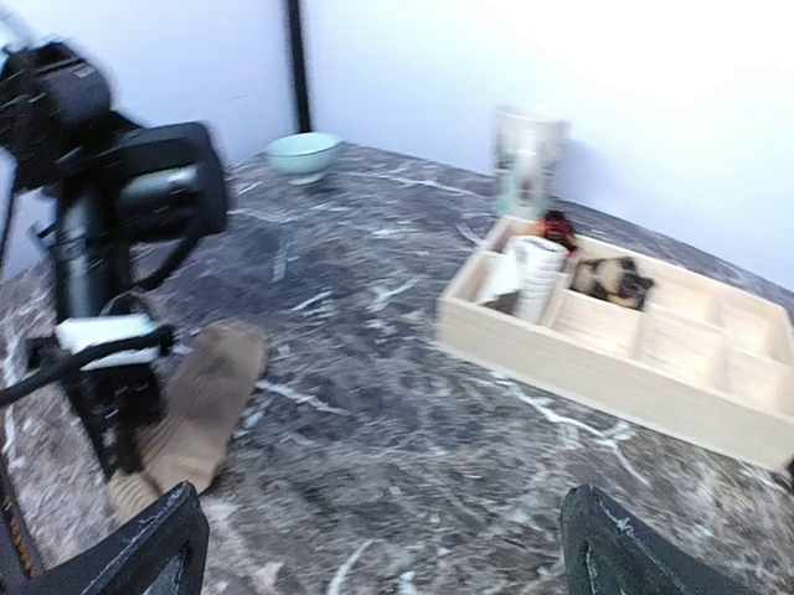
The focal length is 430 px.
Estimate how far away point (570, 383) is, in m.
0.29
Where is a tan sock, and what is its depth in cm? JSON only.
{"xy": [211, 387], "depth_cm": 31.4}
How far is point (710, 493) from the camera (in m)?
0.21
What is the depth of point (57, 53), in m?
0.18
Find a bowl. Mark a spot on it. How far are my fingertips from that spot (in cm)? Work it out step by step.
Where the fingertips would meet: at (387, 513), depth ≈ 9.4 cm
Bowl: at (304, 155), depth ≈ 56.8 cm
Ahead = object depth - fingertip depth = 56.8 - 9.4 = 47.4 cm
Right of the fingertips ≈ -11.4 cm
Down from the fingertips ≈ -25.2 cm
Straight-line distance = sqrt(ahead^2 + right^2 + down^2) = sqrt(47.4^2 + (-11.4)^2 + (-25.2)^2) = 54.9 cm
